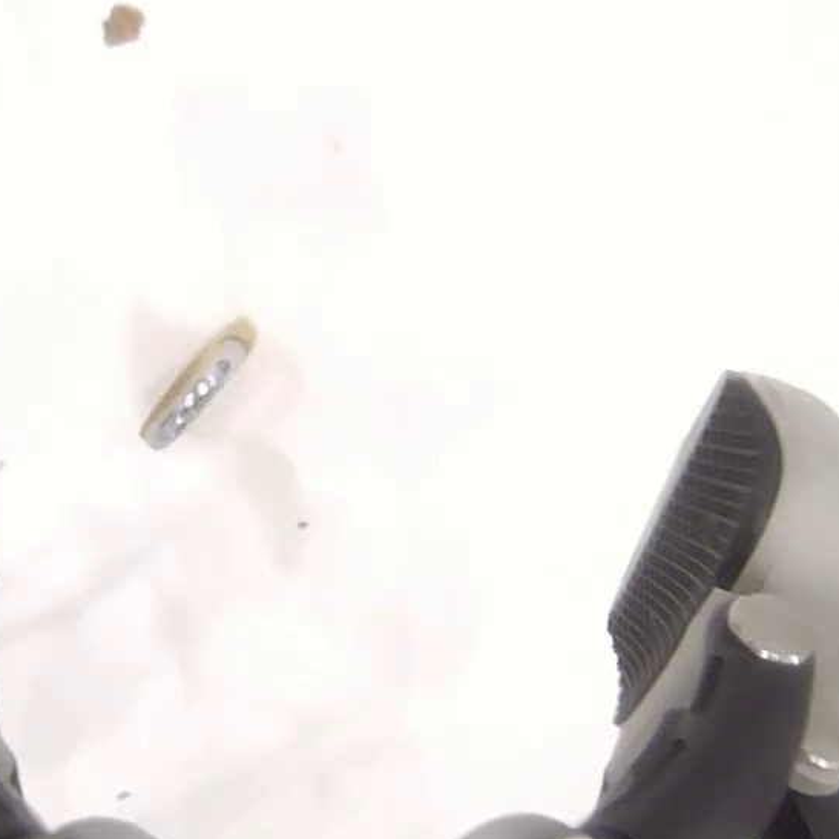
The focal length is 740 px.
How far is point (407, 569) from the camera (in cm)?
26.9
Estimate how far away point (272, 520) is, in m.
0.260
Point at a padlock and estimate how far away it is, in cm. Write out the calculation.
Location: (197, 384)
Endpoints: (149, 445), (250, 322)
Span in pixels = sqrt((250 - 149)^2 + (445 - 322)^2) = 159 px
Actual span: about 5.3 cm
Depth = focal length * actual span / span in pixels = 740 * 5.3 / 159 = 24.7 cm
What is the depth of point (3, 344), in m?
0.240
